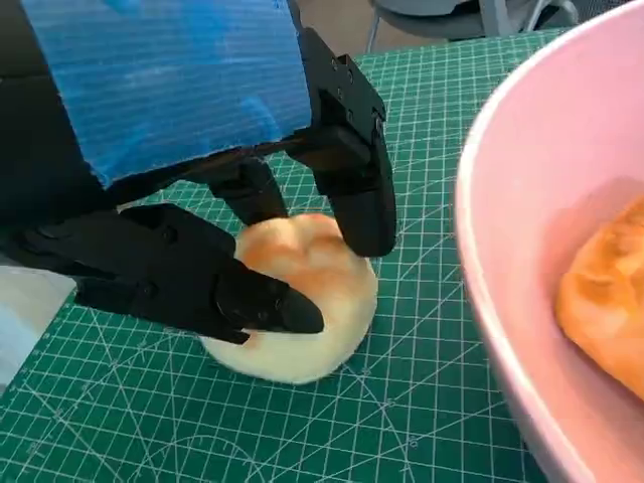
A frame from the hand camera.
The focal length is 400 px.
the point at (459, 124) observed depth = 25.5 centimeters
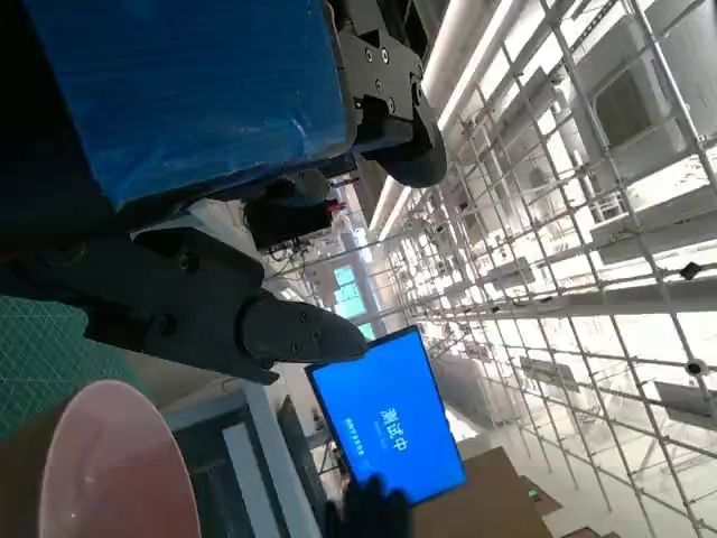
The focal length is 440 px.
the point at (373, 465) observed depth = 122.8 centimeters
